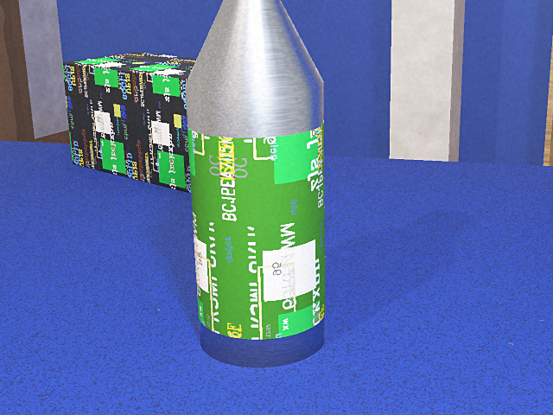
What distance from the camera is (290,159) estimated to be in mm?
374

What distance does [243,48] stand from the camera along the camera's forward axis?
36.5cm

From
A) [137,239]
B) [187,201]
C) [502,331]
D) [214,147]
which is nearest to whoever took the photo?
[214,147]

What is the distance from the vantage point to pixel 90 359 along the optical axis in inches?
16.32

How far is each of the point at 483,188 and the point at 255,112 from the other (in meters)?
0.355

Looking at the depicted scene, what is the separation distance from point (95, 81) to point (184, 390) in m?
0.407

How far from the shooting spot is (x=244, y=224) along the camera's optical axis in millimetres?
379

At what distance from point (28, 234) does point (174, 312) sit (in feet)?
0.590

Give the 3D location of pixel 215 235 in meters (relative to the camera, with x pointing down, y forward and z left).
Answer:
(0.013, 0.387, 0.028)

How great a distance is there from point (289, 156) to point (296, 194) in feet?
0.061

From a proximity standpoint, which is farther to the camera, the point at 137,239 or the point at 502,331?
the point at 137,239

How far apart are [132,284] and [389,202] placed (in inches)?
8.96

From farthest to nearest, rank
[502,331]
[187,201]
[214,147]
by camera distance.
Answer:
[187,201]
[502,331]
[214,147]

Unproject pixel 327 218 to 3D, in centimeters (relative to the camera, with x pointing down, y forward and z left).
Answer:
(0.8, 61.1, -3.7)

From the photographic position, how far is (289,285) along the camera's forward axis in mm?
392

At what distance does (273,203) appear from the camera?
37.7cm

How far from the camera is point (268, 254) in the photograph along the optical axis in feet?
1.259

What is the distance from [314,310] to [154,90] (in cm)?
32.8

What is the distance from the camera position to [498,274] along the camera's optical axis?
502mm

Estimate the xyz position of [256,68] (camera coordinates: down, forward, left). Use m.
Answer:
(-0.060, 0.363, 0.009)

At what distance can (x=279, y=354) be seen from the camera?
15.76 inches

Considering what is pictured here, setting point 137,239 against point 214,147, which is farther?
point 137,239
